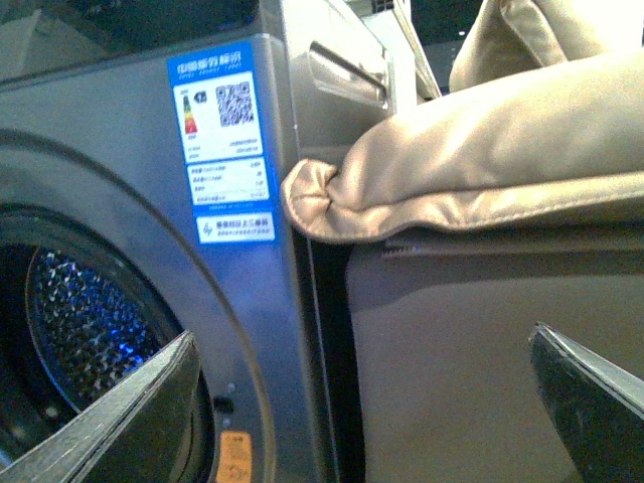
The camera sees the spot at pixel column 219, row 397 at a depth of 36.0 centimetres.
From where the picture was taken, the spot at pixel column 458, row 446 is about 31.1 centimetres away.
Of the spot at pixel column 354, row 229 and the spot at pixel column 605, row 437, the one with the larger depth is the spot at pixel column 354, row 229.
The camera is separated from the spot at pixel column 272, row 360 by 33.0 centimetres.
